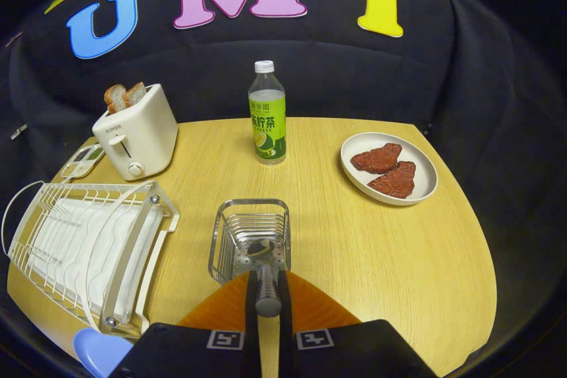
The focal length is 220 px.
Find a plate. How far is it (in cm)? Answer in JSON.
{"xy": [362, 141], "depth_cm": 42.1}
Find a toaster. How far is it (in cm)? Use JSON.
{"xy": [133, 132], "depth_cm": 31.9}
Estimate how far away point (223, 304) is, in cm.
9.5
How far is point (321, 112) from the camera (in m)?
0.614
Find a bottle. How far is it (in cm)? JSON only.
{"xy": [266, 94], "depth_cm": 30.7}
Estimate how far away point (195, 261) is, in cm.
27.5
